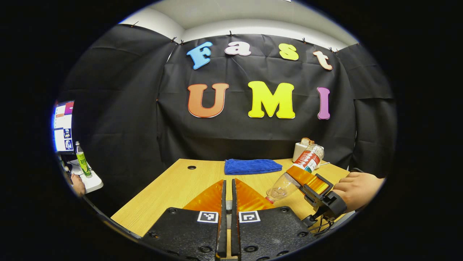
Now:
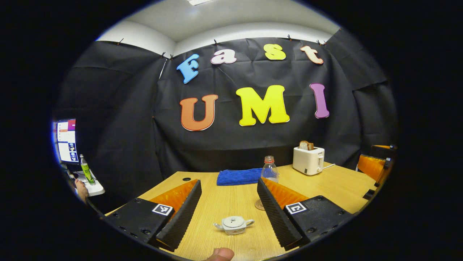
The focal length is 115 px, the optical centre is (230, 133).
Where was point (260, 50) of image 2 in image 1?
[275, 48]
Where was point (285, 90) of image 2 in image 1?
[294, 89]
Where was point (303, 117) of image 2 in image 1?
[307, 116]
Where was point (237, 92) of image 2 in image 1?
[249, 84]
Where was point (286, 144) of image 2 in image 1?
[289, 139]
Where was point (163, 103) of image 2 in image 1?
[170, 87]
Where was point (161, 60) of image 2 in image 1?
[171, 44]
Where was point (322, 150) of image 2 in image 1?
[322, 148]
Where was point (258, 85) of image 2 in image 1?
[269, 81]
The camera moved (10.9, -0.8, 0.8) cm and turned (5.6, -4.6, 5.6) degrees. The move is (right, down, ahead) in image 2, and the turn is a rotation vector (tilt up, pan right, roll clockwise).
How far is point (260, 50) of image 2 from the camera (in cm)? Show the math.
Match in image 1: (275, 48)
Lens distortion: too large to triangulate
Estimated depth ≈ 78.5 cm
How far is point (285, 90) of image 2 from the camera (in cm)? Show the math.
Match in image 1: (294, 89)
Lens distortion: too large to triangulate
Estimated depth ≈ 69.6 cm
